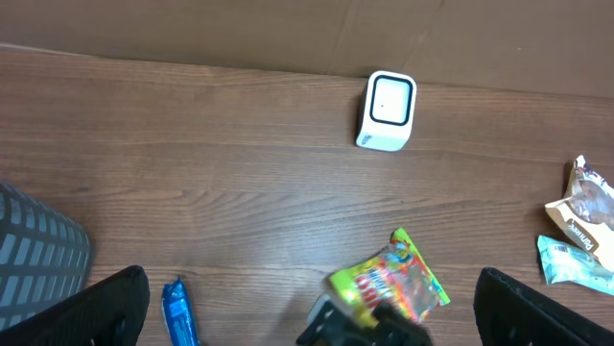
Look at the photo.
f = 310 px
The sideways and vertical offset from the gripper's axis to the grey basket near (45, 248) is 0.284 m left and 0.146 m down.
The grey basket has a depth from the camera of 0.332 m.
